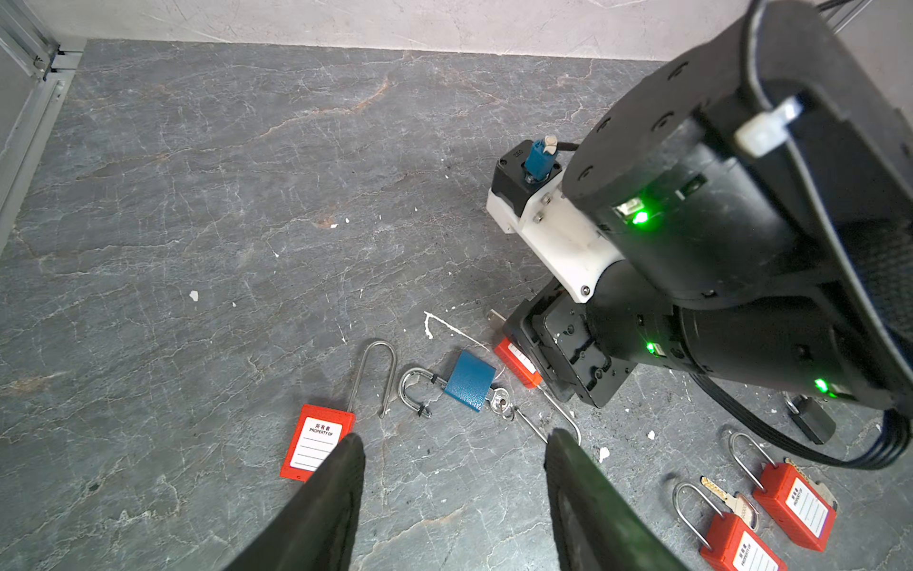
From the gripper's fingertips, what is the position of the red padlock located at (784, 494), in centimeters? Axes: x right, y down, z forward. [27.7, 12.5, 17.4]
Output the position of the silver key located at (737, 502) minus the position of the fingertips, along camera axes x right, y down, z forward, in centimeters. [24.6, 13.8, 18.4]
